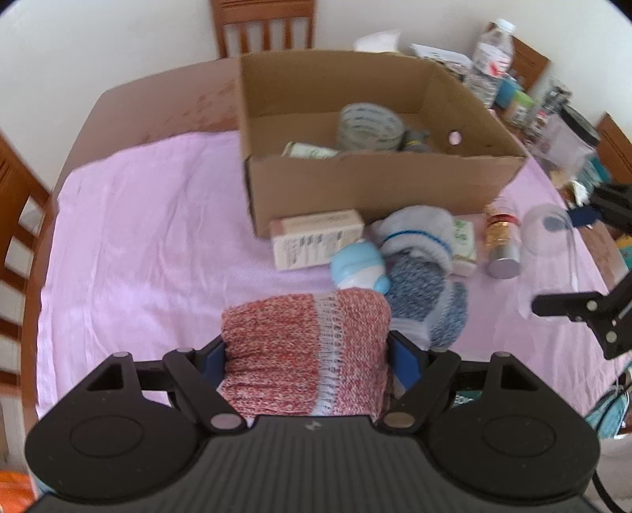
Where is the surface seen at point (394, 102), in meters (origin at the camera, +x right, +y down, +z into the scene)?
(0.126, -0.255, 0.397)

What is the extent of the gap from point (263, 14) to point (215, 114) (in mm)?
744

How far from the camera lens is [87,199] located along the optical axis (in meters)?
0.293

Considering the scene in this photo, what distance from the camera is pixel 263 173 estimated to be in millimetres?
205

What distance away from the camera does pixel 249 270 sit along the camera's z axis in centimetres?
26.7

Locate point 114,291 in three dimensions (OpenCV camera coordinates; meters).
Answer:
(-0.194, 0.026, 0.239)

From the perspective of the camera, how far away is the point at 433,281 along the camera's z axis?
228 mm

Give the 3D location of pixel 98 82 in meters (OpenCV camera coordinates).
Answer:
(-0.858, -0.729, 0.758)

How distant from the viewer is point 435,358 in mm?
100

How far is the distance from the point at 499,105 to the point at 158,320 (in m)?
0.785

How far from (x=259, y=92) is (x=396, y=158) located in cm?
24.0

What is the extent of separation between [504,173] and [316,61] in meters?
0.267

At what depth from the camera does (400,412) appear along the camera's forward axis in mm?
63

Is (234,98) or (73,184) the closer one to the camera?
(73,184)

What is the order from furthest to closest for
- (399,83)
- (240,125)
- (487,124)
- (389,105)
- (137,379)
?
(389,105) > (399,83) > (487,124) > (240,125) > (137,379)

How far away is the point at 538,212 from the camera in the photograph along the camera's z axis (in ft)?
0.614

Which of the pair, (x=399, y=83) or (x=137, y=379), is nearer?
(x=137, y=379)

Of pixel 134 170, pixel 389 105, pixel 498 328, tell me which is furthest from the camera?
pixel 389 105

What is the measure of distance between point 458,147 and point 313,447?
0.417 m

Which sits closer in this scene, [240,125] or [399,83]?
[240,125]

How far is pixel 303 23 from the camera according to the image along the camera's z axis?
0.834m

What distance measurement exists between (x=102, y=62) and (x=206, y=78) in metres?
0.768

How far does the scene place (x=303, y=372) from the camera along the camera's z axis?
0.116 metres
